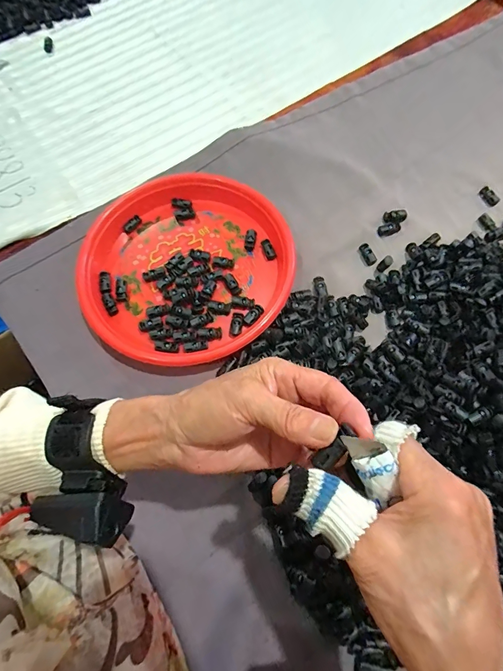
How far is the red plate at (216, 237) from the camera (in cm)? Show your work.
Edges: (75, 269), (295, 269)
Real span ~ 26.7 cm
Span in pixels = 295 - 75 = 220 px
Focal length ~ 360 px
Depth = focal length * real span / span in pixels = 360 * 26.7 / 220 = 43.7 cm
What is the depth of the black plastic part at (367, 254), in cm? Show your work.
Edges: (361, 244), (373, 265)
Real span ~ 2.9 cm
Span in pixels = sqrt((373 - 361)**2 + (265 - 244)**2) = 24 px
Depth = focal length * real span / span in pixels = 360 * 2.9 / 24 = 43.5 cm
